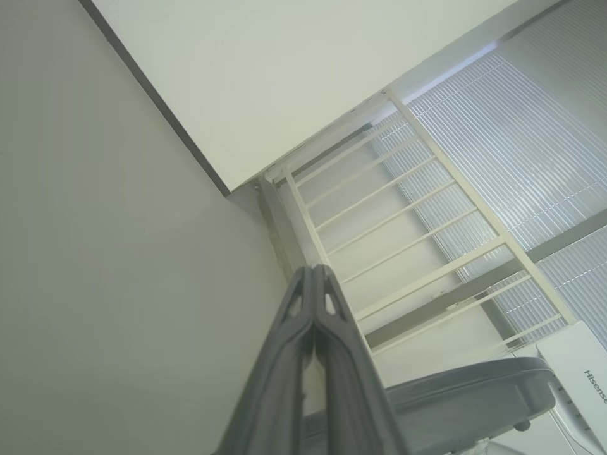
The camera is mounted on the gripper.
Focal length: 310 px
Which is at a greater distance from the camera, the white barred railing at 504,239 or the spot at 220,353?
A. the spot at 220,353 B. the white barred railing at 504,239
B. the white barred railing at 504,239
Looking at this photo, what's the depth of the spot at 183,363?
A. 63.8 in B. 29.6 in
B. 29.6 in
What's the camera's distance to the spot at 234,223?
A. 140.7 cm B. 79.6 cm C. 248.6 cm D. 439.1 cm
A. 140.7 cm
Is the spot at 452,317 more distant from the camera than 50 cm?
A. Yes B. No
A. Yes
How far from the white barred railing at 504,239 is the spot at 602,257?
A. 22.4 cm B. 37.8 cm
B. 37.8 cm
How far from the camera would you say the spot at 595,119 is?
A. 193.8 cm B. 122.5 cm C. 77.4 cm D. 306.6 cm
B. 122.5 cm
